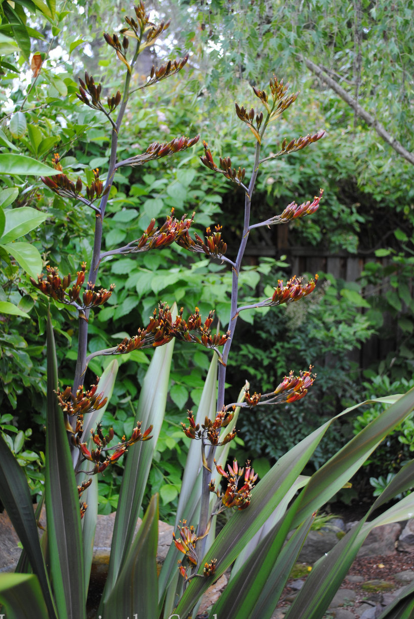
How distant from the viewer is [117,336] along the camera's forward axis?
2.23m

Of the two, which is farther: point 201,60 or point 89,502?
point 201,60

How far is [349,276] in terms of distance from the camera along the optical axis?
4302 mm

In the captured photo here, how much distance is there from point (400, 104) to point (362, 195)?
1665 millimetres

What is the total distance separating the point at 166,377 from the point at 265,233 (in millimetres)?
2946

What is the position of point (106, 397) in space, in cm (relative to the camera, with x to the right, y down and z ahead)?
(-22, 19, 105)

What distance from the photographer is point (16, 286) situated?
4.87ft

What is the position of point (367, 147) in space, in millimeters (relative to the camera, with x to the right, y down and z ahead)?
(1022, -1032, 3147)

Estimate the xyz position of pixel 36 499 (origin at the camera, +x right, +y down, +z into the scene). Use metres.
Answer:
(-0.64, 0.71, 1.84)

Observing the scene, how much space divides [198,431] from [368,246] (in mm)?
3919

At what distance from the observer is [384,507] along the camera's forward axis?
2902mm

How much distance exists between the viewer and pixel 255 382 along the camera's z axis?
10.9ft

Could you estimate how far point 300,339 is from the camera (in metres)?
3.25

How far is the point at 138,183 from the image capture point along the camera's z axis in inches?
120

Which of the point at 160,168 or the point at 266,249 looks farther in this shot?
the point at 266,249

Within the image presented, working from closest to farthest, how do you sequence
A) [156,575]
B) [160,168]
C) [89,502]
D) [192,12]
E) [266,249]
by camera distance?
[156,575]
[89,502]
[192,12]
[160,168]
[266,249]

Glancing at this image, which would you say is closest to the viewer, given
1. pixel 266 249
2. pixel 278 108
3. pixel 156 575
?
pixel 156 575

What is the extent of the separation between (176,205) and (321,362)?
1654 millimetres

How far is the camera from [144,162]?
3.26 feet

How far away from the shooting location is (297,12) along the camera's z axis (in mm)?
2213

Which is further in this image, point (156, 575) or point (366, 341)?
point (366, 341)

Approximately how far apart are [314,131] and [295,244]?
91 cm

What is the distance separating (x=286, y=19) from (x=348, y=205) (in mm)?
2174
